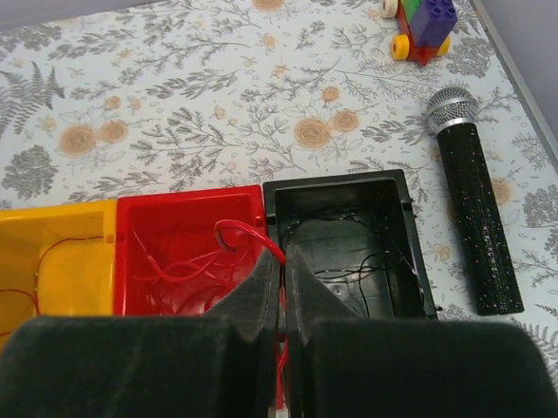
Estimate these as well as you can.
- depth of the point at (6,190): 40.2 centimeters
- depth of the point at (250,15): 46.9 centimeters
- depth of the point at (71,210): 31.1 centimeters
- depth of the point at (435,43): 40.7 centimeters
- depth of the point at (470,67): 43.6 centimeters
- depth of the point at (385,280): 35.7 centimeters
